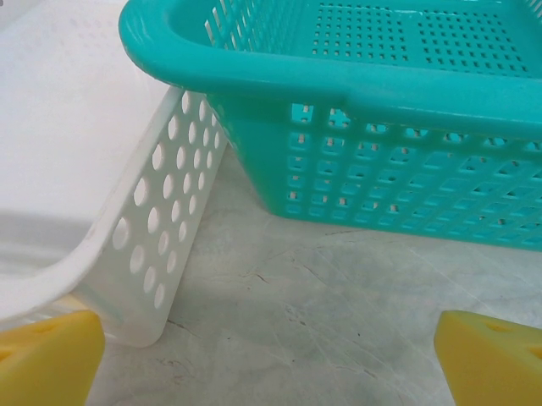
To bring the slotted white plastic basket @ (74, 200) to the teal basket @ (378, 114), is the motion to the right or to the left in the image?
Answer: right
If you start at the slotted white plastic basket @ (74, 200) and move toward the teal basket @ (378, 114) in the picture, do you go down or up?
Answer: up
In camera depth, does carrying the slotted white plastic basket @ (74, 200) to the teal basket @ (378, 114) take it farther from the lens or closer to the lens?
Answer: closer
